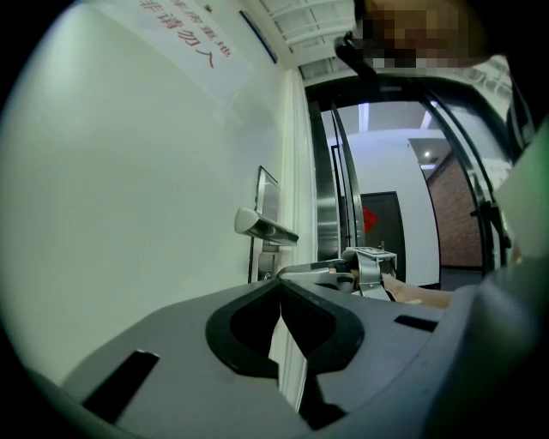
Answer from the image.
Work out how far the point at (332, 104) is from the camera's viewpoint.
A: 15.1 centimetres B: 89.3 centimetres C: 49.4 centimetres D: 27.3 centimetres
B: 89.3 centimetres
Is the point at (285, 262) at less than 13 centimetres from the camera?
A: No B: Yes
A: No
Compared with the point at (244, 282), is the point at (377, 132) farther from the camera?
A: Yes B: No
A: Yes
